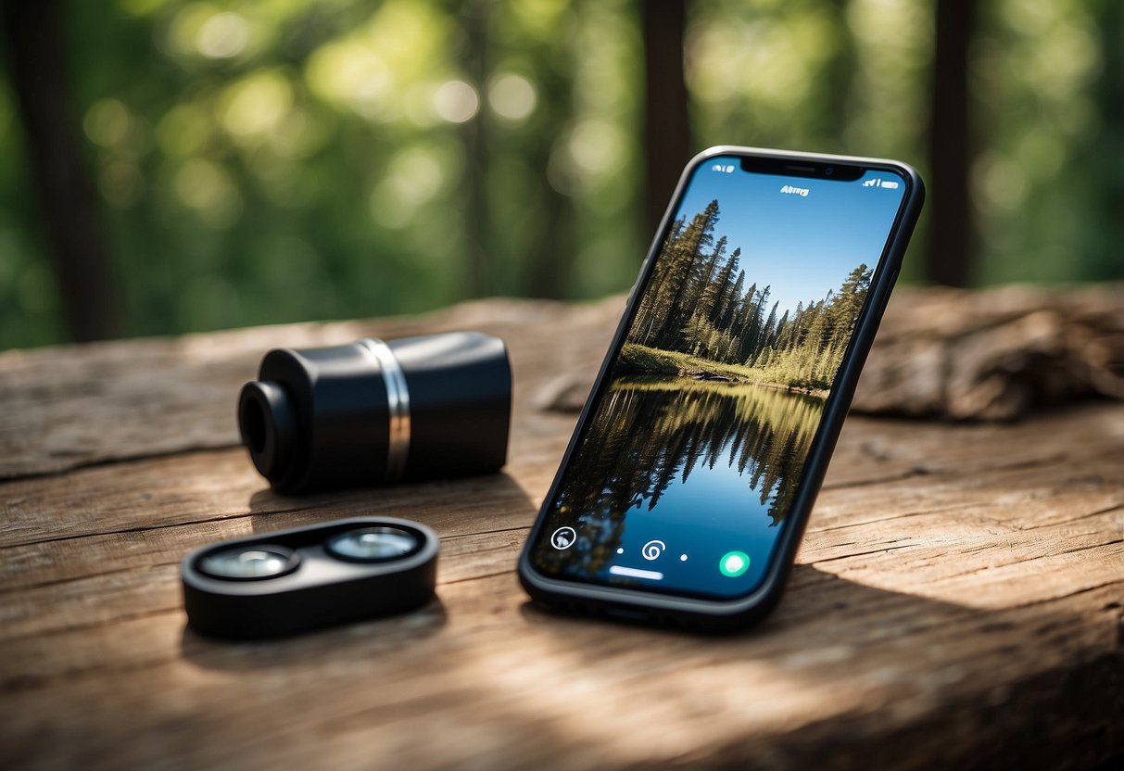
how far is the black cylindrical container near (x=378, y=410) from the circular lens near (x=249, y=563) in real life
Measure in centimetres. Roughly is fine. 11
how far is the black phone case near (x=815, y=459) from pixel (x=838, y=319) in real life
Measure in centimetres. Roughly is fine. 5
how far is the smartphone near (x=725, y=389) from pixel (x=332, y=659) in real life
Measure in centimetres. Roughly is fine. 15
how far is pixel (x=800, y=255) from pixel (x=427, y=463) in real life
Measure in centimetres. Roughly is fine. 14
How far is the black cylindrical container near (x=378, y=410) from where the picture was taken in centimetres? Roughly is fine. 52
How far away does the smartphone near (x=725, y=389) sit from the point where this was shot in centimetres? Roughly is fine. 48
